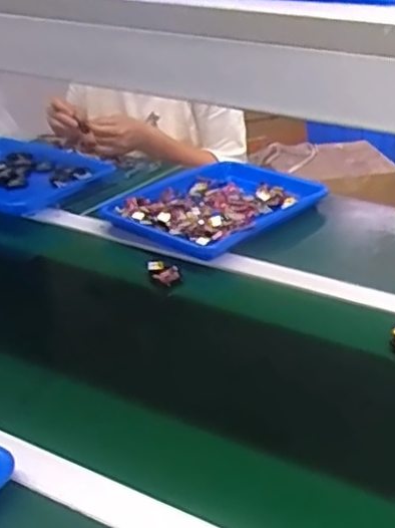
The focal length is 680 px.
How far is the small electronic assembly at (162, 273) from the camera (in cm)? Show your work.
Edge pixels: (147, 268), (181, 279)
True size: about 5.2 cm
Apparent size = sqrt((181 - 147)^2 + (279 - 268)^2) = 36 px
Depth = focal length * true size / apparent size = 680 * 5.2 / 36 = 98.2 cm
